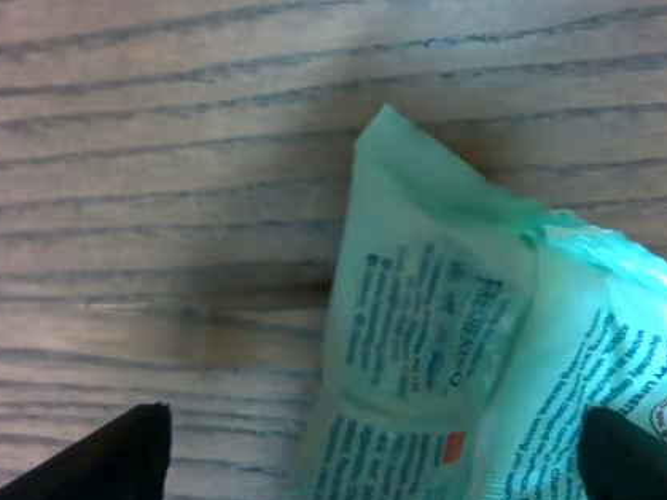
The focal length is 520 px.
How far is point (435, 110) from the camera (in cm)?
9.8

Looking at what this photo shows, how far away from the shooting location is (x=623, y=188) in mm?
95

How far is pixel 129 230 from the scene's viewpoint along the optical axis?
4.40 inches

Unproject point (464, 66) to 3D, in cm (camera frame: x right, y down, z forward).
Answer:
(2.5, -3.5, 9.5)

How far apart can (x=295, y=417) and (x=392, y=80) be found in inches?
2.92

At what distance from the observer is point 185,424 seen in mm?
119

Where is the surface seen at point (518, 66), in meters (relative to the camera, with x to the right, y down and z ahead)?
(0.035, -0.035, 0.094)

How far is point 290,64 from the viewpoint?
3.95 inches

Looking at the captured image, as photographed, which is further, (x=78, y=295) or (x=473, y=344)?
(x=78, y=295)

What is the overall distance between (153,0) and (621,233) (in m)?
0.101

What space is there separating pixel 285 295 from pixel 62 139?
2.19 inches

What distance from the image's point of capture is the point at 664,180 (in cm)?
9.4

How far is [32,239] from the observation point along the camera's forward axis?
0.379 feet

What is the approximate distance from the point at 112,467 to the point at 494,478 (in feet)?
0.217

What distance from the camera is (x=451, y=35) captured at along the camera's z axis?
0.095 metres

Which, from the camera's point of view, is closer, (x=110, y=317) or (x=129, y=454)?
(x=129, y=454)

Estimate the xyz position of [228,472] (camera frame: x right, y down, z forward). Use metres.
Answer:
(-0.024, 0.051, 0.120)

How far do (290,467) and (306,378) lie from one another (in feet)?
0.072

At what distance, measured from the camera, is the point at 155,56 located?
0.341 feet

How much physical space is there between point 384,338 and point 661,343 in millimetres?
50

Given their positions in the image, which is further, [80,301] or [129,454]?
[80,301]
